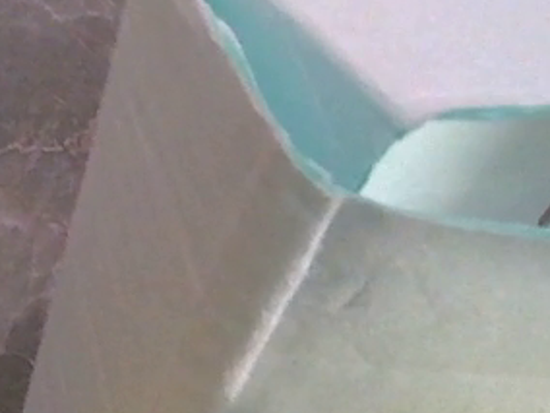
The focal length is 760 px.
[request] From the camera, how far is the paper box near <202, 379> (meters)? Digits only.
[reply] 0.070
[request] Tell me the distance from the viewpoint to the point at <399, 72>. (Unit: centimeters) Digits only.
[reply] 6.9
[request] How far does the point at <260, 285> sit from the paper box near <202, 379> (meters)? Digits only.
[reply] 0.013
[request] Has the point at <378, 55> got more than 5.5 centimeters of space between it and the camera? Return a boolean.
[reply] True
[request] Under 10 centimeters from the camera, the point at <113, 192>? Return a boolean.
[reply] True
